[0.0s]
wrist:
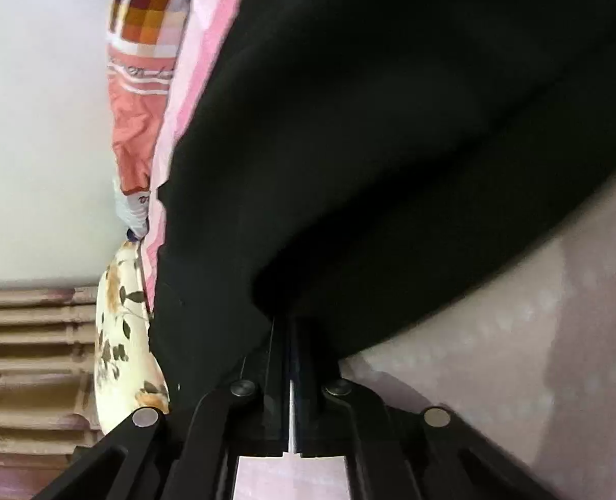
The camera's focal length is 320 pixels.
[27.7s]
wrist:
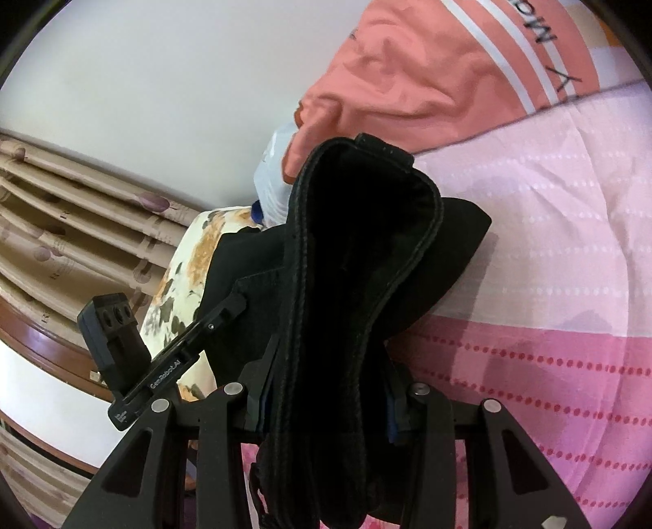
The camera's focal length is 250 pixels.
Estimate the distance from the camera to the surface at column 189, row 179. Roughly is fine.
approximately 68 centimeters
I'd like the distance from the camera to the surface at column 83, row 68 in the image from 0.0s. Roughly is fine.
approximately 45 centimeters
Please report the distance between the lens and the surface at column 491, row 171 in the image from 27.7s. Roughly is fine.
approximately 13 centimeters
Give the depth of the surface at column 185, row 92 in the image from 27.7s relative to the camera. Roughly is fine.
approximately 33 centimeters
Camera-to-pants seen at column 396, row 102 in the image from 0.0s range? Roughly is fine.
approximately 8 centimeters
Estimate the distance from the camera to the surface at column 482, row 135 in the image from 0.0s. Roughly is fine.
approximately 7 centimeters
